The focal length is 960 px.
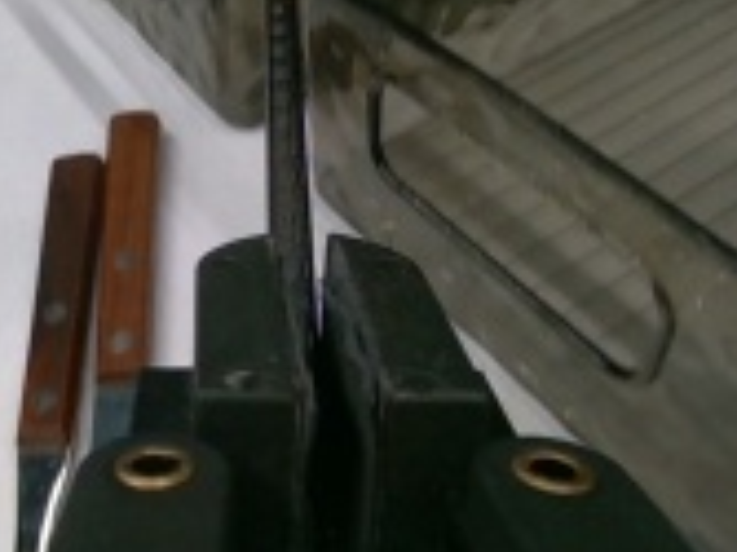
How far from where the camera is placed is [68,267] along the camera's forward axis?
0.25m

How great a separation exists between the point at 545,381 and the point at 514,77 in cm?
12.1

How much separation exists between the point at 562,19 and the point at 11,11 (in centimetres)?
19.9

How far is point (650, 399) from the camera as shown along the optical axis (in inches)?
7.74

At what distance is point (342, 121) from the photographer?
9.58 inches

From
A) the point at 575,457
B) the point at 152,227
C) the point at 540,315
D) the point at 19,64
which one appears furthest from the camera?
the point at 19,64

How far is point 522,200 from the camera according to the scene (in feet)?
0.90

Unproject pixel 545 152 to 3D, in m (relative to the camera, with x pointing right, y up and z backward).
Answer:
(0.032, 0.023, -0.185)

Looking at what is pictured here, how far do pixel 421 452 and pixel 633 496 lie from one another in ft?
0.05

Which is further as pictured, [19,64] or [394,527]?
[19,64]

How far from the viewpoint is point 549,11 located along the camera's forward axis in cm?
30.6

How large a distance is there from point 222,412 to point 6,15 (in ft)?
1.04

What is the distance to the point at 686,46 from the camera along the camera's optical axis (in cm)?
31.8

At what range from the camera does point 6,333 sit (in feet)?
0.81

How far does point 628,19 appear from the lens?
32.8 centimetres

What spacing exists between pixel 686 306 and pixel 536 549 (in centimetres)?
12.0

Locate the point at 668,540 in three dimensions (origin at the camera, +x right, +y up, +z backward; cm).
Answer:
(1.9, -1.7, -6.6)

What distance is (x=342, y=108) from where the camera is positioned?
9.43 inches

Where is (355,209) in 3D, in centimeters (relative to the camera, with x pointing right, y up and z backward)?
(-0.5, 1.8, -26.3)

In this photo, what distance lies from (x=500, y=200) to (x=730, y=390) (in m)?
0.11

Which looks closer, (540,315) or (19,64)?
(540,315)

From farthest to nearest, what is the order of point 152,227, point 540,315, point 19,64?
point 19,64, point 152,227, point 540,315

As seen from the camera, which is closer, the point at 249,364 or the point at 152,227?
the point at 249,364
